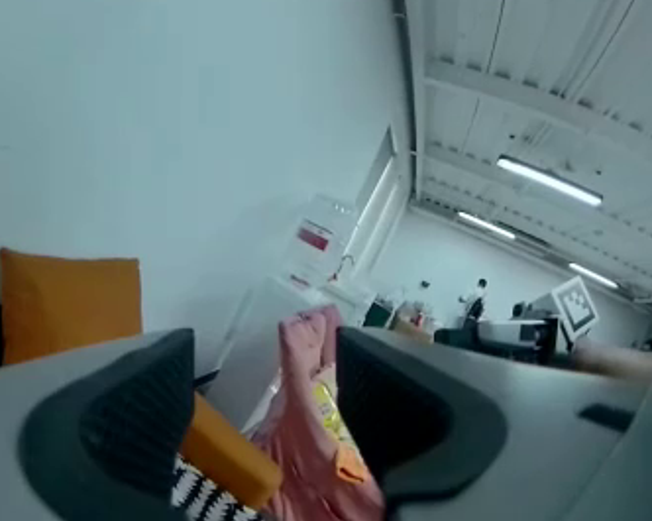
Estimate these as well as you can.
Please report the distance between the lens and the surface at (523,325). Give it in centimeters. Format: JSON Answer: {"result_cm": 33}
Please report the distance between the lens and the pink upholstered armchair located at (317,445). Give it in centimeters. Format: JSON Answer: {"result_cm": 80}
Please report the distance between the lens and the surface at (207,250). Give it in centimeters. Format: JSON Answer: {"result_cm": 107}
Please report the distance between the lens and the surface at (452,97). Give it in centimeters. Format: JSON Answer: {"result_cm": 258}
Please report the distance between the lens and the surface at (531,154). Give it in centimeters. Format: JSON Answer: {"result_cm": 292}
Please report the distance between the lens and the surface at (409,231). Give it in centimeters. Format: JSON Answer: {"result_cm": 638}
